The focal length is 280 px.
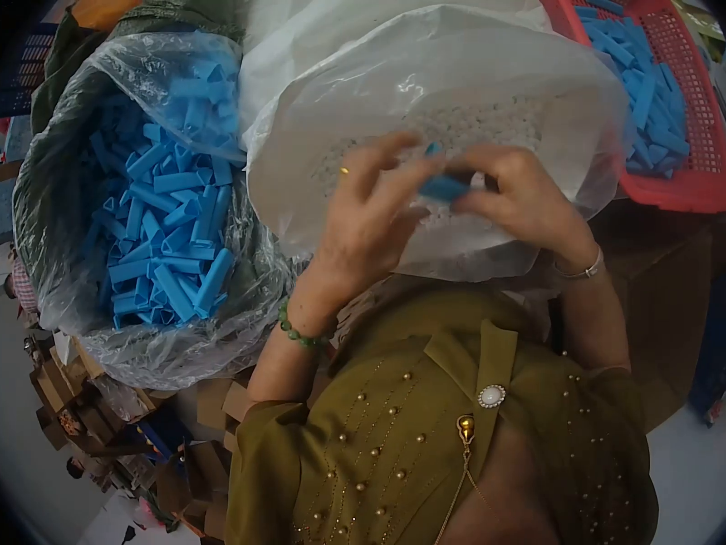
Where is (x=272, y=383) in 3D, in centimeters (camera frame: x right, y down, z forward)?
(-9.9, 11.9, 27.3)

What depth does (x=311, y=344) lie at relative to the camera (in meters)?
0.256

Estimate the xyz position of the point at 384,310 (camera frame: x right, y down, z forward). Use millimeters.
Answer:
(28, 49, 356)

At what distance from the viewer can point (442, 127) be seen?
280 mm

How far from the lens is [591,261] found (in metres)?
0.168

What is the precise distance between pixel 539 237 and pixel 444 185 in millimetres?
93

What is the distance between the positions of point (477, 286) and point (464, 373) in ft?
0.580

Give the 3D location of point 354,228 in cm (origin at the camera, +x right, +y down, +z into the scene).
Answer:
(-0.5, -2.9, 18.5)

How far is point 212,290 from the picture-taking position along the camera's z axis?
335mm

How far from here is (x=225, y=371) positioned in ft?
1.443

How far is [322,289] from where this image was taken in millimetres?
226

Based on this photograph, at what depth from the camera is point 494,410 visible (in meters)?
0.157

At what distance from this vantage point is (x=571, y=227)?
16.5cm

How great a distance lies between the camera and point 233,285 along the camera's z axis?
0.372 m

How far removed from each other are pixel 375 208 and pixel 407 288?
8.69 inches
